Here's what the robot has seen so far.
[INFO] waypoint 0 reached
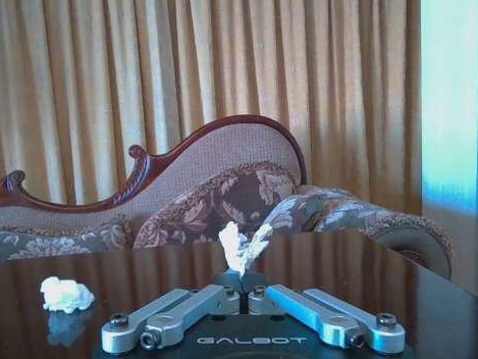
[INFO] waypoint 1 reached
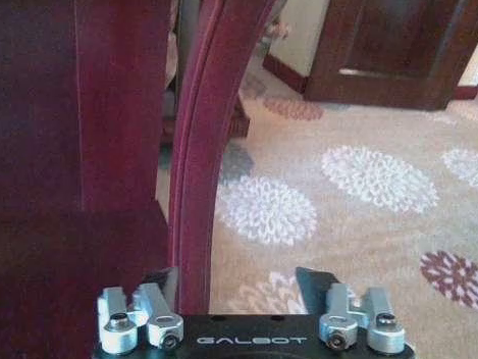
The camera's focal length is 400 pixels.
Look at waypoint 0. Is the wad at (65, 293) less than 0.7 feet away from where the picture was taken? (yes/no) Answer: No
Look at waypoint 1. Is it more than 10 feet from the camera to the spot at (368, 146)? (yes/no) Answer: No
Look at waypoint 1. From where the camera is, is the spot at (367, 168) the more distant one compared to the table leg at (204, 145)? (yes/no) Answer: Yes
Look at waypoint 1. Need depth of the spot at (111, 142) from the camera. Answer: 2.9 feet
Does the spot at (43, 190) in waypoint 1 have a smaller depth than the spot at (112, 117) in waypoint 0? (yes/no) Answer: Yes
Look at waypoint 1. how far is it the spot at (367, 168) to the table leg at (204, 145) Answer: 3.8 feet
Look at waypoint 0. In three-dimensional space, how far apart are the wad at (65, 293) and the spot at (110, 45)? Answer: 6.9 feet
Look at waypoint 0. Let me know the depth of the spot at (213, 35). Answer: 7.9 feet
